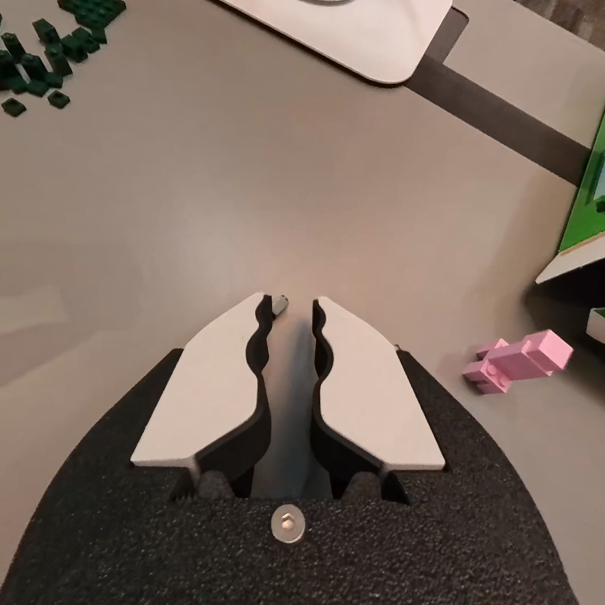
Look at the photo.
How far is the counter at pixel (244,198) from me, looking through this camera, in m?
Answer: The camera is 0.175 m from the counter at pixel (244,198).
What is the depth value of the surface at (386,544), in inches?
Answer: 1.8 in.
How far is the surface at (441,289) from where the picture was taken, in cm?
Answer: About 17.9 cm.
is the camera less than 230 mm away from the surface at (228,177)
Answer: yes
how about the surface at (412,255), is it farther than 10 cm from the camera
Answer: yes
